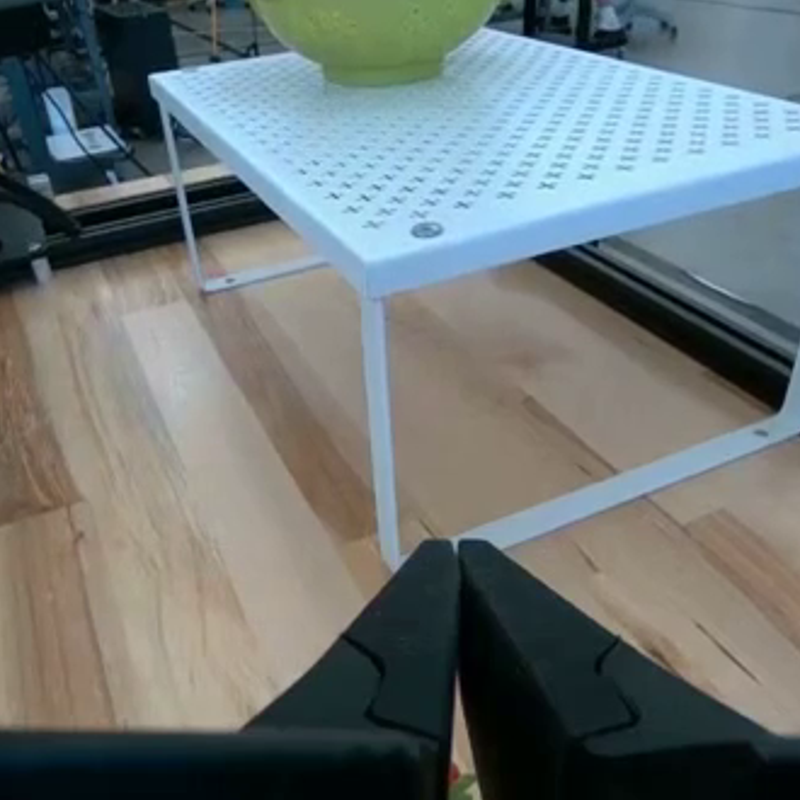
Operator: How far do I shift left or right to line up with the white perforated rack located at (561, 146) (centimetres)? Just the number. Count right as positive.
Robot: 5.6
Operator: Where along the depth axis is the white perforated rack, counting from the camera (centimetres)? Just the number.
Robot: 30.1
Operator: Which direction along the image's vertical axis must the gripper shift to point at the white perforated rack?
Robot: up
